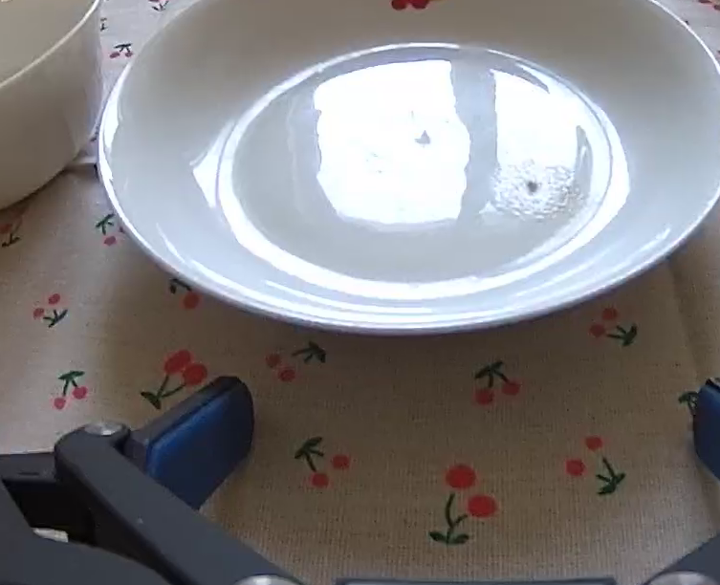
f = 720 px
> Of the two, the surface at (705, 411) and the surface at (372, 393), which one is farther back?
surface at (372, 393)
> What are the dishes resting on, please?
A beige cloth with a cherry print.
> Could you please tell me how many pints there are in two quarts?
There are four pints in two quarts.
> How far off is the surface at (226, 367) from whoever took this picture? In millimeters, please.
176
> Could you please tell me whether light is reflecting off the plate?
Yes, bright reflections can be seen on its shiny surface.
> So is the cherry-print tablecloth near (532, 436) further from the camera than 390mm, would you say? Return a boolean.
False
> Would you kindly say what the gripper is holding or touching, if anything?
It isn't holding anything.
